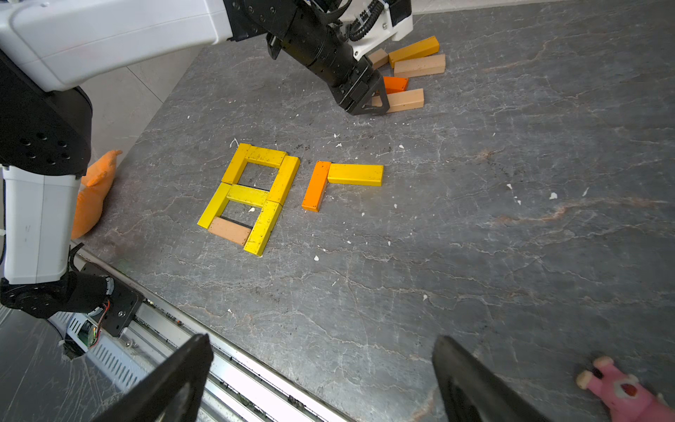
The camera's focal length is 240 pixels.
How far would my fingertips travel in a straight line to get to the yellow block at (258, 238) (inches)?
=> The yellow block at (258, 238) is 12 in away.
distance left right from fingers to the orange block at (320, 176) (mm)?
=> Close to 12 mm to the left.
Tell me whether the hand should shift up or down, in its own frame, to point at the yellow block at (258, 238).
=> Go down.
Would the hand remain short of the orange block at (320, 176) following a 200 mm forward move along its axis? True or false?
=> True.
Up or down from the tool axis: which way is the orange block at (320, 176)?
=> Go down.
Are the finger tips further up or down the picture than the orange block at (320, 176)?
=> In the picture, the finger tips appear further down.
